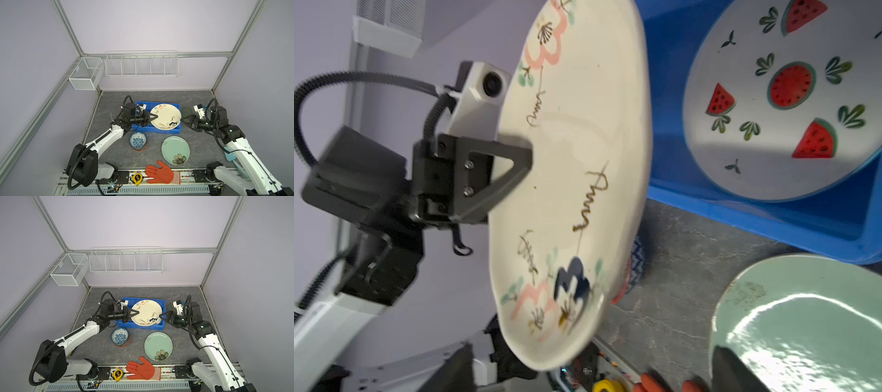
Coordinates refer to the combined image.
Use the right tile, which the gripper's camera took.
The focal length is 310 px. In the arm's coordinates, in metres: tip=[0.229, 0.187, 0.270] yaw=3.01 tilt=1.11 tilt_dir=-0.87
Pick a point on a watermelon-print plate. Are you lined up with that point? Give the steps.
Watermelon-print plate: pixel (789, 77)
Going straight down, the gripper lands at: (865, 295)
Offset right in the picture ≈ -0.030 m
Offset up in the picture ≈ 0.174 m
Picture right, in the arm's axes = (cos(yaw), sin(yaw)) = (cos(3.01), sin(3.01)) = (-0.991, 0.131)
Picture up, in the arm's axes = (-sin(yaw), cos(yaw)) = (-0.131, -0.991)
Move = offset right * picture right + offset up * picture up = -0.030 * (-0.991, 0.131) + 0.174 * (-0.131, -0.991) = (0.007, -0.176) m
Target = tip + move = (0.229, 0.187) + (0.007, -0.176) = (0.236, 0.011) m
Distance to move = sqrt(0.007^2 + (-0.176)^2) = 0.176 m
Lined up (within 0.02 m)? 0.176 >= 0.02, so no
